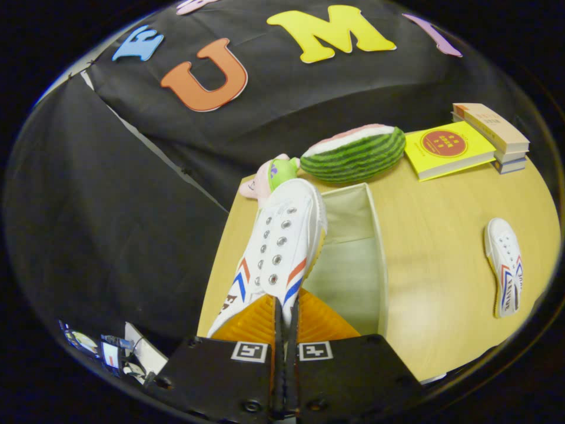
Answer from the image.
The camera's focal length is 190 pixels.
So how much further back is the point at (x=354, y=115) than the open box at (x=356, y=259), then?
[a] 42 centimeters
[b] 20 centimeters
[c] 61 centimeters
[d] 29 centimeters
b
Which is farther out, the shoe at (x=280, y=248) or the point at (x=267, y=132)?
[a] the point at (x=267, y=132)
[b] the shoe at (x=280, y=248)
a
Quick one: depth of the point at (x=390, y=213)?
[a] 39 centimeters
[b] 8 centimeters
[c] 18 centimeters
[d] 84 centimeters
a
